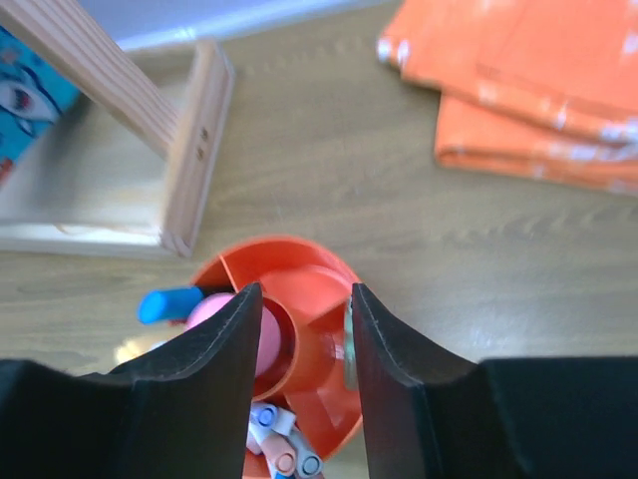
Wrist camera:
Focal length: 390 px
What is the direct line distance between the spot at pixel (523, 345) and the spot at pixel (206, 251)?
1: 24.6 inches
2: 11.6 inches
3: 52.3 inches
2
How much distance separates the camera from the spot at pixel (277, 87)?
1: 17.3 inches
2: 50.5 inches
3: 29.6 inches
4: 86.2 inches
1
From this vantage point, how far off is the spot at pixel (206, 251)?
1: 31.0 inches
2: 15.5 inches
2
